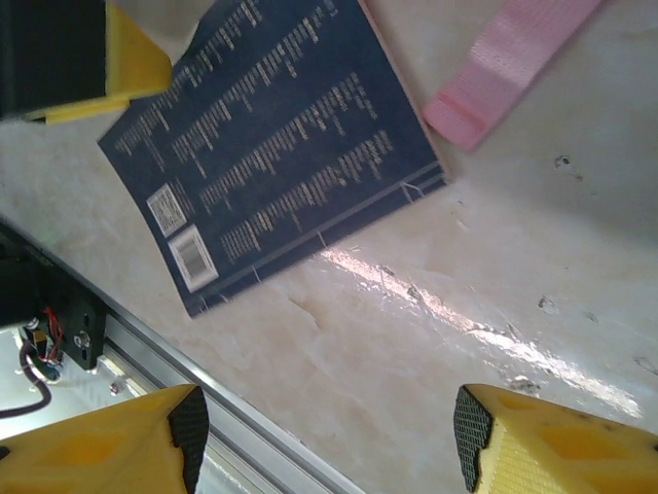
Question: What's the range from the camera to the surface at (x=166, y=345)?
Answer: Roughly 298 mm from the viewpoint.

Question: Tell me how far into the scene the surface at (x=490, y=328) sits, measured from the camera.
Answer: Depth: 174 mm.

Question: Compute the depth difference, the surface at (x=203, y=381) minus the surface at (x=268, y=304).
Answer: 45 mm farther.

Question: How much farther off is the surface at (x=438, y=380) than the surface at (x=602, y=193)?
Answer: Approximately 46 mm.

